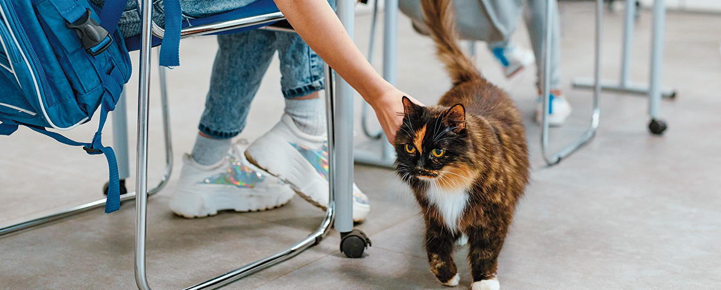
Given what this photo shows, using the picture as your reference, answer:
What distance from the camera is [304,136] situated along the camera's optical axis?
1398 millimetres

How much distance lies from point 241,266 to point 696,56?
10.4 ft

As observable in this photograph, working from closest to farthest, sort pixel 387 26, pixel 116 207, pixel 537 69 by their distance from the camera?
pixel 116 207, pixel 387 26, pixel 537 69

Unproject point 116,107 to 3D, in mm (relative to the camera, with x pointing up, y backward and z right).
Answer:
(88, -1477, -580)

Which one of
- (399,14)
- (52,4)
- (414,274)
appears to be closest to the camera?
(52,4)

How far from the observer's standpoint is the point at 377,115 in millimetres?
1074

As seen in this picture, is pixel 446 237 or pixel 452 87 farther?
pixel 452 87

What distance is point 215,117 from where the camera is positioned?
140 cm

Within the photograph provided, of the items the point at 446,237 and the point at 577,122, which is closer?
the point at 446,237

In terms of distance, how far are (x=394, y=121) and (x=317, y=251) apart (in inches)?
15.6

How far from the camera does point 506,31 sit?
1.73 m

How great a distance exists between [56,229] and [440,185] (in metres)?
0.90

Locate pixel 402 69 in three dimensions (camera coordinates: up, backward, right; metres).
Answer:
(0.38, -3.18, 0.21)

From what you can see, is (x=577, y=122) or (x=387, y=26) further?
(x=577, y=122)

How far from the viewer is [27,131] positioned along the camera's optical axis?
83.1 inches

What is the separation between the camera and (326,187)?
1372 mm

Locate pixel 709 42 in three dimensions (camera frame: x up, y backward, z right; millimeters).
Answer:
(646, -3904, 2194)

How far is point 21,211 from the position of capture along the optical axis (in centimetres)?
147

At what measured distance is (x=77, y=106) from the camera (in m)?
0.87

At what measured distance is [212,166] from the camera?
1459mm

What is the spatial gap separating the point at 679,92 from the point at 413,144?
7.10 ft

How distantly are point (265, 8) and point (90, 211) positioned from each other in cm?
72

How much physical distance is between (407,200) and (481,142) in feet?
1.73
